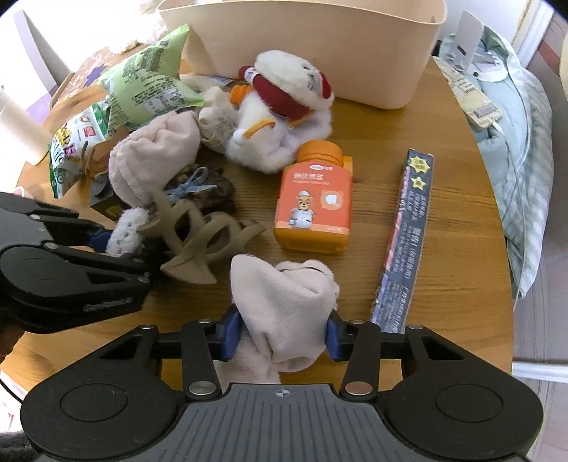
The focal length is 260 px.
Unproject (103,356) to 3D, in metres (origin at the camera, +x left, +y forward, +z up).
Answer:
(0.058, 0.062, -0.034)

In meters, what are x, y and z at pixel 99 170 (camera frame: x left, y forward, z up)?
(0.169, 0.183, 0.069)

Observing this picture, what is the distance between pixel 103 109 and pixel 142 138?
0.144 m

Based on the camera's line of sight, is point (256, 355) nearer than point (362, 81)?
Yes

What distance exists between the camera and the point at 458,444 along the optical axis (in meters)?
0.032

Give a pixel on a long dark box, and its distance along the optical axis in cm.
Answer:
(408, 235), 17.0 cm

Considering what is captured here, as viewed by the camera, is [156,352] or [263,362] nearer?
[156,352]

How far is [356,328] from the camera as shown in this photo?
93 mm

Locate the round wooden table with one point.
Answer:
(444, 185)

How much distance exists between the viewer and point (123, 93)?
0.159 m

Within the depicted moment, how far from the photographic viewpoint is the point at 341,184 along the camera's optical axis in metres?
0.164

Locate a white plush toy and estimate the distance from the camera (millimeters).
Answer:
[284, 117], 168 millimeters

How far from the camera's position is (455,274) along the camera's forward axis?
0.569 ft

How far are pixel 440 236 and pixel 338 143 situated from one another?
0.372 ft

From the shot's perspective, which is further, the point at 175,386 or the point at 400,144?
the point at 400,144

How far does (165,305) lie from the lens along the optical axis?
0.178m

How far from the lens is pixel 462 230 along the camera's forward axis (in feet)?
0.602

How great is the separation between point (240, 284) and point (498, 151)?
15.89 inches

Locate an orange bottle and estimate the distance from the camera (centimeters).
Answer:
(314, 203), 16.2 centimeters

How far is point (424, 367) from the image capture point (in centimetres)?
6.1

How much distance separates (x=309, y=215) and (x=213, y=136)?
94 mm

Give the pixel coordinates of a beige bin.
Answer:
(320,46)

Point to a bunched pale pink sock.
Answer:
(284, 295)
